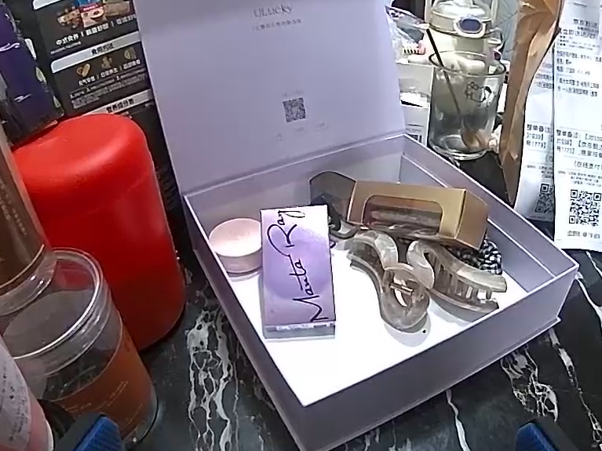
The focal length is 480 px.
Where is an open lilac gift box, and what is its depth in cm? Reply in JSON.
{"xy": [494, 330], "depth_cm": 28.8}
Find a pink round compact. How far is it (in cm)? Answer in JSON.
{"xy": [238, 249], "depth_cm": 37.6}
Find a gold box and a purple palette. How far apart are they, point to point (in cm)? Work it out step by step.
Gold box: pixel (417, 212), depth ≈ 34.3 cm
Purple palette: pixel (298, 281), depth ≈ 33.8 cm
Offset across the image ≈ 9.9 cm
Depth offset = 34.3 − 33.8 = 0.5 cm
Straight-line distance = √(offset across the image² + depth offset²) = √(9.9² + 0.5²) = 9.9 cm
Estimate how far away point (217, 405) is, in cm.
30.3
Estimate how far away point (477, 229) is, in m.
0.340
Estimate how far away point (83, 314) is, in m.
0.215
